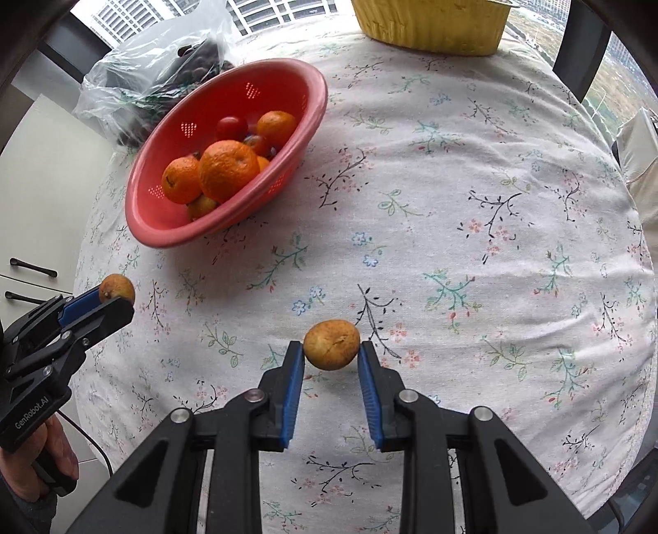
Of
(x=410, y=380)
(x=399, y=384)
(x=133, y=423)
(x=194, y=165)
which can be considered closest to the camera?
(x=399, y=384)

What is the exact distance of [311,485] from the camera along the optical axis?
13.7 centimetres

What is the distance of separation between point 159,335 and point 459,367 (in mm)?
242

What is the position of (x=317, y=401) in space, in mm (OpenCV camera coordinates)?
(-8, 74, 146)

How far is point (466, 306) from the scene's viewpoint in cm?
13.8

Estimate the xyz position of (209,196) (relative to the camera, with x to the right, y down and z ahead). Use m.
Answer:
(-0.072, -0.053, 0.133)

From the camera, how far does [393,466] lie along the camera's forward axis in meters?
0.126

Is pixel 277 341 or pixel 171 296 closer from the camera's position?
pixel 277 341

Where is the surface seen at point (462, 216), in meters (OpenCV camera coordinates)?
(0.089, -0.046, 0.149)

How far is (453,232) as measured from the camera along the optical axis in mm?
148

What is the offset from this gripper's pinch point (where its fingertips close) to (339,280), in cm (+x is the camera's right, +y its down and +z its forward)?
(0.4, -3.9, 2.9)

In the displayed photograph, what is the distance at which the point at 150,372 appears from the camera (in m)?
0.183

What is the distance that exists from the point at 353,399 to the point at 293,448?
5.7cm

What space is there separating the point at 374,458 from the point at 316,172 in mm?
207

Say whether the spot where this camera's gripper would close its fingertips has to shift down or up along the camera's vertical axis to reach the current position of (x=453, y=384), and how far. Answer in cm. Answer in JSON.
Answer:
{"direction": "down", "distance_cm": 2.3}

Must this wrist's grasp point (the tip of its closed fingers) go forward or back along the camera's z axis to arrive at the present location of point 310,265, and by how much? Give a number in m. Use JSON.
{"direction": "forward", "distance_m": 0.038}

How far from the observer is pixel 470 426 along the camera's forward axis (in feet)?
0.202

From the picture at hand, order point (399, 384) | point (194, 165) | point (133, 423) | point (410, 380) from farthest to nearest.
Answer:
1. point (133, 423)
2. point (194, 165)
3. point (410, 380)
4. point (399, 384)

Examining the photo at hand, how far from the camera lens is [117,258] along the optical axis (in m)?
0.226

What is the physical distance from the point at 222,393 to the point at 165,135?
0.251 m

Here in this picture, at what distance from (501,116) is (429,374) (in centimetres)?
23.2

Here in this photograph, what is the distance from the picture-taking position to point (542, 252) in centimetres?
12.9

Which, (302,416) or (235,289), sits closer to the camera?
(302,416)

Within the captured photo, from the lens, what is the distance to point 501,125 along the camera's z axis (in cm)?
15.2

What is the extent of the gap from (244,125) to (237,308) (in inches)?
6.66

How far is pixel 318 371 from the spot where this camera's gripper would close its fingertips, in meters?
0.028
